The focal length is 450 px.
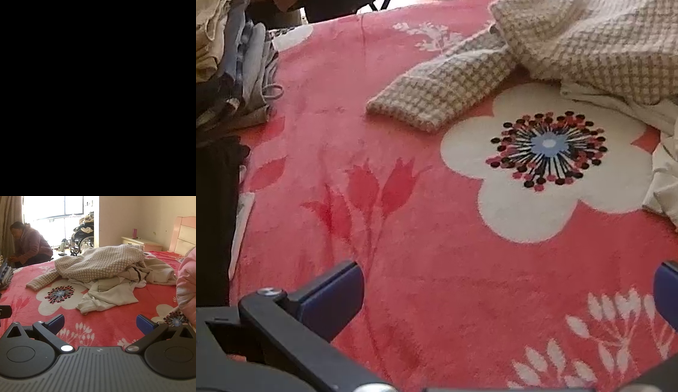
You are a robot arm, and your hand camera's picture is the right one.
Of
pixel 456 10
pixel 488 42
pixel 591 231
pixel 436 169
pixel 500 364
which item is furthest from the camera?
pixel 456 10

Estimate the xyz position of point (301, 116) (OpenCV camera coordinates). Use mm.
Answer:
(-163, -91, 508)

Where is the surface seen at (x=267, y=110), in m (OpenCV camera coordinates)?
(-0.210, -0.099, 0.510)

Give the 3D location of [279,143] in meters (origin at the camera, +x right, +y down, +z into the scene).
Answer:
(-0.177, -0.055, 0.476)

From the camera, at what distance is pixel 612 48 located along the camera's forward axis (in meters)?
0.41

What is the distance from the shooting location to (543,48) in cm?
46.1

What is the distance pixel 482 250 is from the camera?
1.075 feet

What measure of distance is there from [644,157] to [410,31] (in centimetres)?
40.9

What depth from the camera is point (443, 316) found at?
293mm

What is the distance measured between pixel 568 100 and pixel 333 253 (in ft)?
0.93

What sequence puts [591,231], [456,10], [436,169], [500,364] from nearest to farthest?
[500,364] → [591,231] → [436,169] → [456,10]

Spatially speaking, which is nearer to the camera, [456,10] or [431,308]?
[431,308]

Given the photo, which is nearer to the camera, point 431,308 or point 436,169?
point 431,308

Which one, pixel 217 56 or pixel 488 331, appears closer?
pixel 488 331

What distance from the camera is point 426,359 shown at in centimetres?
27.2

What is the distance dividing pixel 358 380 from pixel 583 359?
0.731 feet

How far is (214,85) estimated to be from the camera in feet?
1.55

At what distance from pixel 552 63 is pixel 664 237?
22.9 cm

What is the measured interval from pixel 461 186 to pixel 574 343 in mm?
166

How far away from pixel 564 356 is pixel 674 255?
117 mm

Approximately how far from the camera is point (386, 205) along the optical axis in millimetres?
375

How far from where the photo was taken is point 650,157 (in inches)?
14.60

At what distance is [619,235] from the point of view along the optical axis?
1.036 feet
